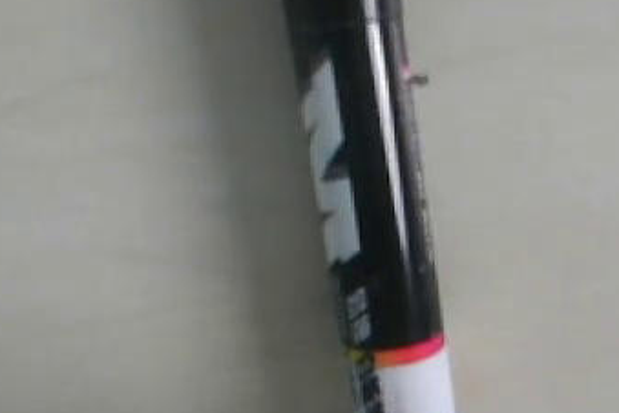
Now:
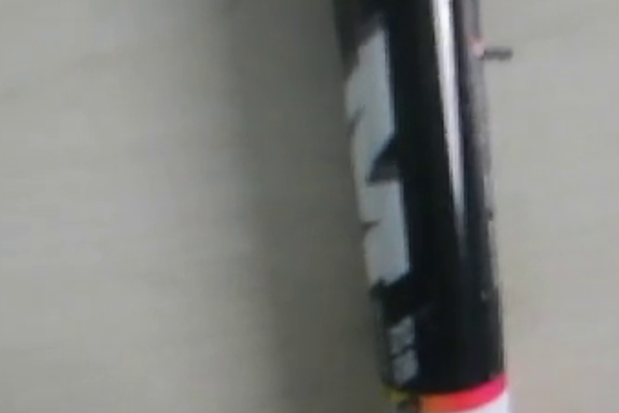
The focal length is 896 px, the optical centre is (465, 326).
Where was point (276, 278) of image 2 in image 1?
[247, 258]
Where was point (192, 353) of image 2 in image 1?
[177, 322]
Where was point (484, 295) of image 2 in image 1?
[422, 268]
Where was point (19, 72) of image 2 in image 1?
[34, 89]
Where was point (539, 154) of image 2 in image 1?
[461, 155]
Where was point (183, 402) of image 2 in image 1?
[169, 364]
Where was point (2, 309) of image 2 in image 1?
[18, 286]
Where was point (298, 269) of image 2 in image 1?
[265, 251]
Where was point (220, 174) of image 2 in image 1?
[199, 172]
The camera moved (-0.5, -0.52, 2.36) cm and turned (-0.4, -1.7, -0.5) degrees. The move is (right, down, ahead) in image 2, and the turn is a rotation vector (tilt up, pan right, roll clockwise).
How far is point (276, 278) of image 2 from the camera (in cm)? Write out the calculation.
In image 1: (247, 258)
Lens distortion: small
Corrected for the turn = (247, 258) rotated by (0.4, 1.7, 0.5) degrees = (275, 250)
Shift in y = 250 - 278 = -28 px
Pixels from centre = 250 - 326 = -76 px
Depth = (focal length * move down - pixels from centre * move ahead) / shift = (896 * (-0.52) - (-76) * 2.36) / (-28) = (-465.92 - (-179.36)) / (-28) = -286.56 / (-28) = 10.2 cm
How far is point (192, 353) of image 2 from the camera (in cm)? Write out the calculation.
In image 1: (177, 322)
Lens distortion: small
Corrected for the turn = (177, 322) rotated by (0.4, 1.7, 0.5) degrees = (206, 313)
Shift in y = 313 - 353 = -40 px
Pixels from centre = 313 - 326 = -13 px
Depth = (focal length * move down - pixels from centre * move ahead) / shift = (896 * (-0.52) - (-13) * 2.36) / (-40) = (-465.92 - (-30.68)) / (-40) = -435.24 / (-40) = 10.9 cm
